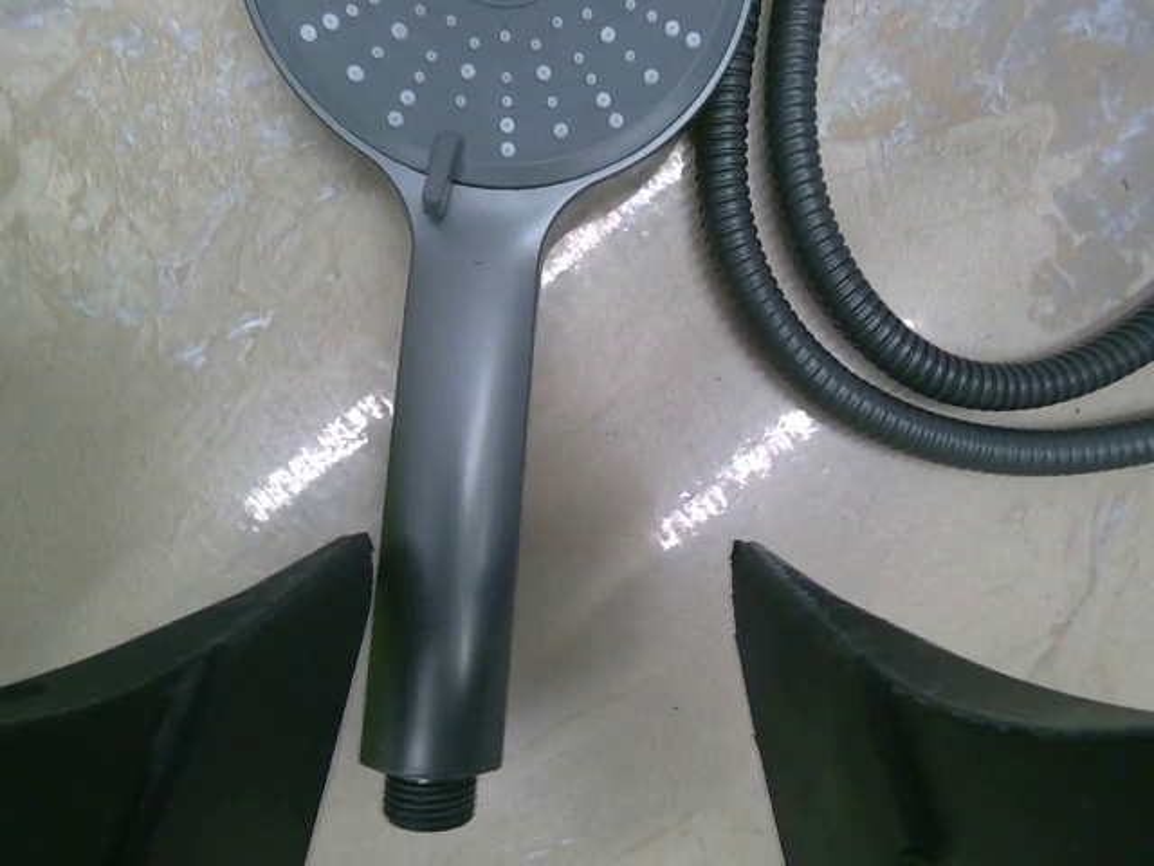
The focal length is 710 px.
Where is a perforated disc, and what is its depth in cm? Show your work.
Location: (554, 89)
Edges: (302, 93), (700, 93)
Size in pixels = 700 − 302 = 398 px
Real size ≈ 9.0 cm
Depth = focal length × real size / size in pixels = 710 × 9.0 / 398 = 16.1 cm
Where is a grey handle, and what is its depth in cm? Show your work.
Location: (442, 614)
Edges: (428, 777), (487, 191)
Size in pixels = √((487 − 428)² + (777 − 191)²) = 589 px
Real size ≈ 12.6 cm
Depth = focal length × real size / size in pixels = 710 × 12.6 / 589 = 15.2 cm
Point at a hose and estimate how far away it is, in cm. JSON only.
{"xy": [960, 442], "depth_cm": 19.1}
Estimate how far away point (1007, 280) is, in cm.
20.3
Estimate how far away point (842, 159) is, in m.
0.194
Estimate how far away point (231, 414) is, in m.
0.181
